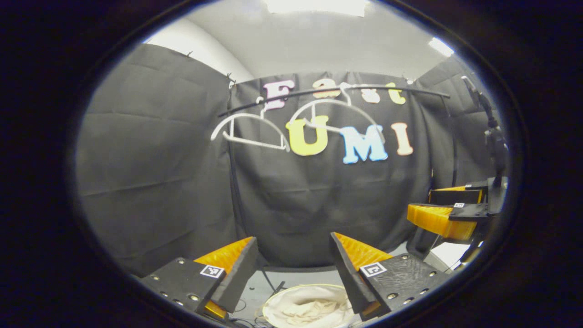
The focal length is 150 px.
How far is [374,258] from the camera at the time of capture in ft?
0.24

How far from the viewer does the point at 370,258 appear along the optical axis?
0.07m

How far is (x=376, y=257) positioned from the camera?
0.240 feet

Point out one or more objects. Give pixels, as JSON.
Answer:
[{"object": "hamper", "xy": [273, 303]}]

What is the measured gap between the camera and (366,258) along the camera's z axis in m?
0.08
